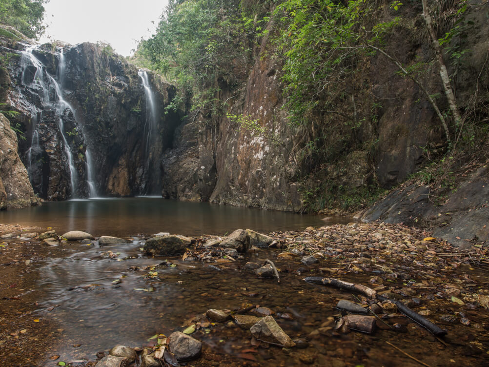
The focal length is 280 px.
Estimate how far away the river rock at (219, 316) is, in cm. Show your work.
Edge pixels: (206, 312), (230, 317)
Physical size: about 19.9 cm
Apparent size = sqrt((230 - 206)^2 + (317 - 312)^2) = 25 px
Distance = focal length * physical size / apparent size = 280 * 19.9 / 25 = 222.9 cm
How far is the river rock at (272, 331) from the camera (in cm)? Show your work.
Edge pixels: (262, 317), (287, 347)
Physical size: about 27.4 cm
Apparent size = sqrt((287 - 262)^2 + (347 - 317)^2) = 39 px
Distance = focal length * physical size / apparent size = 280 * 27.4 / 39 = 196.7 cm
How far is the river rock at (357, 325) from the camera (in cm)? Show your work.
Edge pixels: (336, 322), (375, 324)
Physical size: about 29.1 cm
Apparent size = sqrt((375 - 336)^2 + (324 - 322)^2) = 39 px
Distance = focal length * physical size / apparent size = 280 * 29.1 / 39 = 208.9 cm
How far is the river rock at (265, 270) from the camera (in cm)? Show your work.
Edge pixels: (254, 271), (274, 271)
Physical size: about 23.7 cm
Apparent size = 274 - 254 = 20 px
Distance = focal length * physical size / apparent size = 280 * 23.7 / 20 = 331.8 cm
